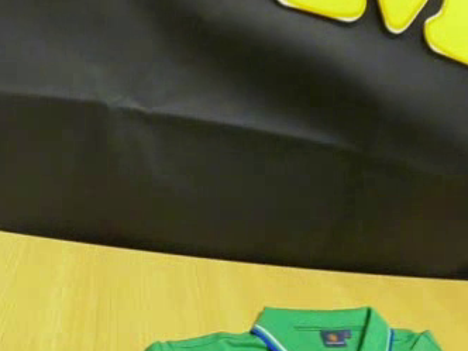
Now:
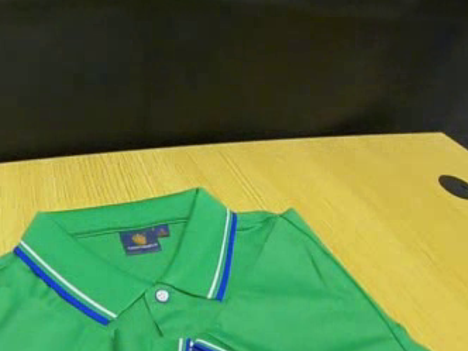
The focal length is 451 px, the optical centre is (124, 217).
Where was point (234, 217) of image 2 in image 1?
[392, 331]
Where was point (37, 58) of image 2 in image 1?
[275, 184]
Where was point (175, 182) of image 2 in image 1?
[345, 299]
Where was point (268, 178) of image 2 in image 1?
[405, 305]
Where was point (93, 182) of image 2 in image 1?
[291, 288]
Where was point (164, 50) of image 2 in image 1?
[360, 196]
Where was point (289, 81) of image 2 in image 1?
[432, 231]
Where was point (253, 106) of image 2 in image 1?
[402, 247]
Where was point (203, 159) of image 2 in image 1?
[362, 285]
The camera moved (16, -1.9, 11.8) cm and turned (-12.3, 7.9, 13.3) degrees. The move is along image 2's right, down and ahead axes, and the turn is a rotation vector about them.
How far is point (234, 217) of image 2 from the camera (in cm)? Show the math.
Same point in image 1: (392, 331)
Lens distortion: too large to triangulate
Depth ≈ 35.5 cm
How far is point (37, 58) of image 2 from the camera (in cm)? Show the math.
Same point in image 1: (275, 184)
Lens distortion: too large to triangulate
Depth ≈ 38.3 cm
